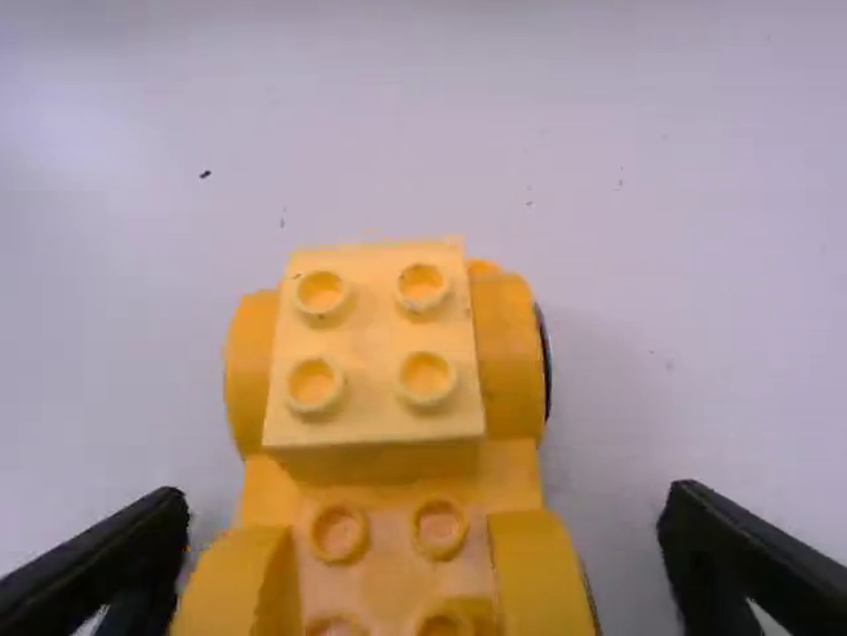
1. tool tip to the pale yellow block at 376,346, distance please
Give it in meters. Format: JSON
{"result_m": 0.037}
